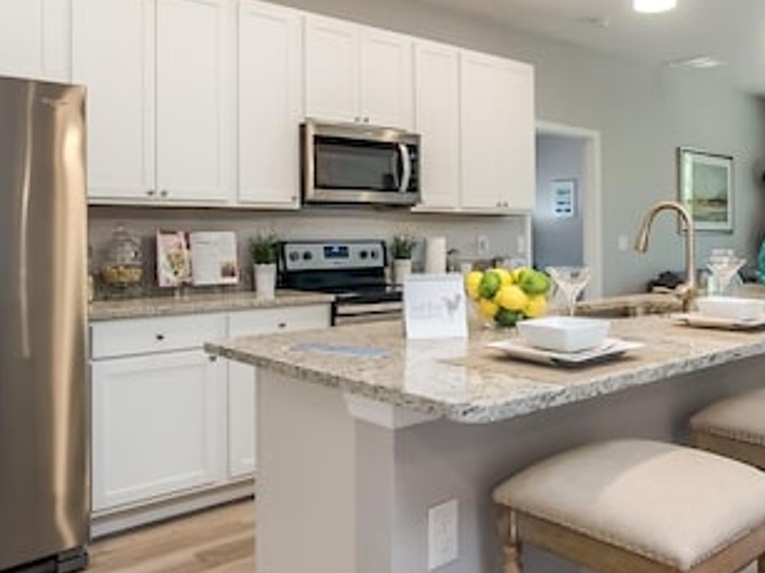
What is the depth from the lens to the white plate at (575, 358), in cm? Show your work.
Edge pixels: (490, 349), (641, 348)
Actual size across the view ≈ 30.9 cm
Size in pixels = sqrt((641 - 490)^2 + (349 - 348)^2) = 151 px
Focal length ≈ 730 px
Distance = focal length * actual size / size in pixels = 730 * 30.9 / 151 = 149.4 cm
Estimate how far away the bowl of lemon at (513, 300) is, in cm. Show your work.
Edge pixels: (464, 287), (551, 287)
Actual size across the view ≈ 23.3 cm
Size in pixels = 551 - 464 = 87 px
Distance = focal length * actual size / size in pixels = 730 * 23.3 / 87 = 195.5 cm
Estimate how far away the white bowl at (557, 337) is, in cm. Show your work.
Edge pixels: (517, 335), (609, 335)
Actual size across the view ≈ 18.7 cm
Size in pixels = 609 - 517 = 92 px
Distance = focal length * actual size / size in pixels = 730 * 18.7 / 92 = 148.4 cm
